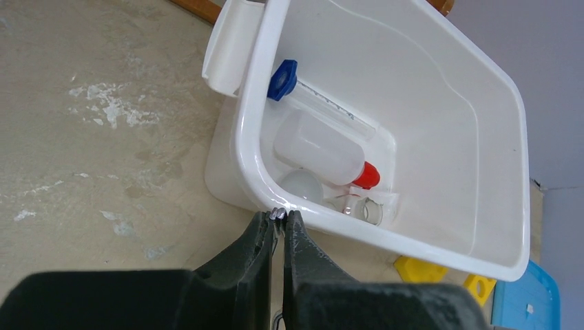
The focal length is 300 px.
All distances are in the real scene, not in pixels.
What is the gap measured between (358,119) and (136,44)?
289mm

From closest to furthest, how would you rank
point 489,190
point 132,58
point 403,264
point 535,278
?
point 132,58, point 489,190, point 403,264, point 535,278

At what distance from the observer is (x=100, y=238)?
0.27 metres

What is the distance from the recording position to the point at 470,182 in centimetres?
36.7

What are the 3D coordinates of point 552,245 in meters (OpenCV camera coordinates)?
(0.631, 0.190, 0.721)

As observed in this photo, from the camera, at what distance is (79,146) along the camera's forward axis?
27.0cm

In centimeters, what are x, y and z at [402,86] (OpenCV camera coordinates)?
(13.5, -10.4, 37.4)

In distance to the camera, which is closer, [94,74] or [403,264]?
[94,74]

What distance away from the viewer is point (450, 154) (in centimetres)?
40.2

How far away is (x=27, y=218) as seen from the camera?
0.24m

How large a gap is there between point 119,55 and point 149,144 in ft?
0.31

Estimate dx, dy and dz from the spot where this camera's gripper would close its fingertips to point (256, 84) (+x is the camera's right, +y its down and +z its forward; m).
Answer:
(-0.015, -0.072, 0.022)

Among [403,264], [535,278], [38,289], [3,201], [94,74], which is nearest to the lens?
[38,289]

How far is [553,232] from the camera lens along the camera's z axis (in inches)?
28.84

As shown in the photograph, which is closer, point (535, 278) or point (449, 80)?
point (449, 80)

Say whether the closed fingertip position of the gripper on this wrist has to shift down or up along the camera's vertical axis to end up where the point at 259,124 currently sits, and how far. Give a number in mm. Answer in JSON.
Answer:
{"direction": "up", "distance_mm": 49}

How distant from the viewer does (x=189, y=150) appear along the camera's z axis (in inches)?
12.60

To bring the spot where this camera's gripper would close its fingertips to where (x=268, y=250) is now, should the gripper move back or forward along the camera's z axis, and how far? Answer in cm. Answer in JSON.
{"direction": "back", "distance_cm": 5.6}

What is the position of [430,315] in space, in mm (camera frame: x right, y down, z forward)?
(14, 15, 30)

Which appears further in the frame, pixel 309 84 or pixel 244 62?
pixel 309 84

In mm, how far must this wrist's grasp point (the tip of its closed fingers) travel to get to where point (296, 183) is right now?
192

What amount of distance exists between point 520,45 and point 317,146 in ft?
1.30

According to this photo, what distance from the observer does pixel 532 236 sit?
2.257 feet

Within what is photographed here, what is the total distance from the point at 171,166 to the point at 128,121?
60 mm

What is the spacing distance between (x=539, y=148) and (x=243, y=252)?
0.81 meters

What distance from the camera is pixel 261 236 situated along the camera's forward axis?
0.11 meters

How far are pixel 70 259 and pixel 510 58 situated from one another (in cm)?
66.5
